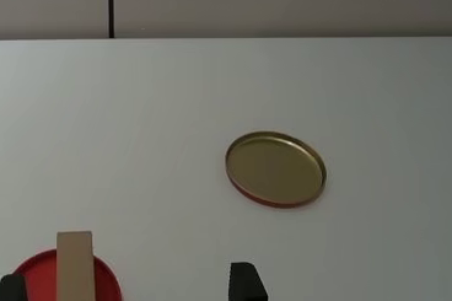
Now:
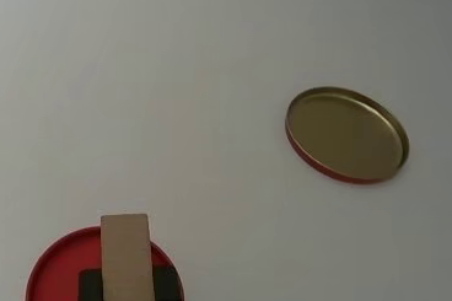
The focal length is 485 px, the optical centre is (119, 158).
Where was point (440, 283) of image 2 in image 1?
[347, 283]
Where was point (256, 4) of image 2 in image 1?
[208, 67]
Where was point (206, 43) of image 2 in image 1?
[164, 102]
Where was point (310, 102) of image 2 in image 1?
[246, 145]
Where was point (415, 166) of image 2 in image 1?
[333, 191]
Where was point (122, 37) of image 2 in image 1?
[95, 101]
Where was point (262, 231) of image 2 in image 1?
[200, 248]
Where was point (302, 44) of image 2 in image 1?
[245, 98]
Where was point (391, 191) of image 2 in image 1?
[311, 212]
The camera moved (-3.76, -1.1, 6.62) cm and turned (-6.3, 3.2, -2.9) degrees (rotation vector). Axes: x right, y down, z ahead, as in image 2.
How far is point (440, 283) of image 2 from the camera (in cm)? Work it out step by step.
Same point in image 1: (347, 283)
Lens distortion: too large to triangulate
Depth ~ 22.4 cm
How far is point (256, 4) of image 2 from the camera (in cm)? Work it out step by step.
Same point in image 1: (208, 67)
Lens distortion: small
Corrected for the turn = (208, 67) rotated by (6.3, -3.2, 2.9) degrees = (188, 16)
Parallax in x = 188 - 256 = -68 px
Pixels from centre = 188 - 119 = 69 px
Depth = (focal length * move right - pixels from centre * move ahead) / parallax = (485 * (-3.76) - 69 * 6.62) / (-68) = (-1823.6 - 456.78) / (-68) = -2280.38 / (-68) = 33.5 cm
